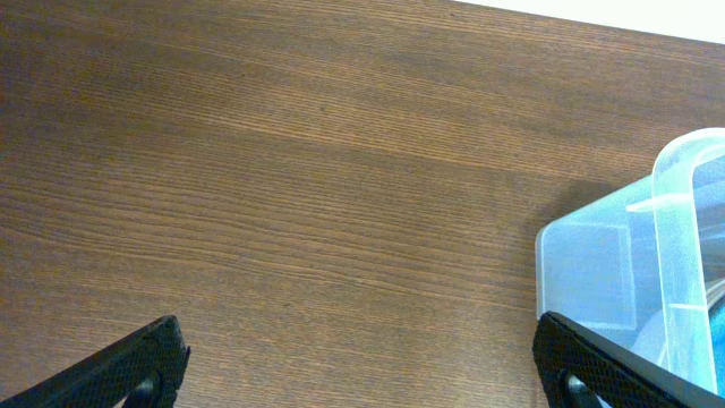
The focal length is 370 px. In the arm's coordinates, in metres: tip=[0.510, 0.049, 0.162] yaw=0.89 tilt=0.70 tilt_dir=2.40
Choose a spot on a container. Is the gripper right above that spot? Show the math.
Container: pixel (630, 254)
Spot straight below the gripper: (350, 309)
Offset right in the picture ≈ 0.213 m
Offset up in the picture ≈ 0.042 m
Picture right, in the arm's axes = (cos(yaw), sin(yaw)) = (cos(0.89), sin(0.89)) = (0.629, 0.777)
Picture up, in the arm's axes = (-sin(yaw), cos(yaw)) = (-0.777, 0.629)
Move = offset right × picture right + offset up × picture up = 0.213 × (0.629, 0.777) + 0.042 × (-0.777, 0.629) = (0.101, 0.192) m
Goal = tip + move = (0.510, 0.049) + (0.101, 0.192) = (0.611, 0.241) m
Distance to move = √(0.101² + 0.192²) = 0.217 m
Lined up (within 0.02 m)? 0.217 ≥ 0.02, so no
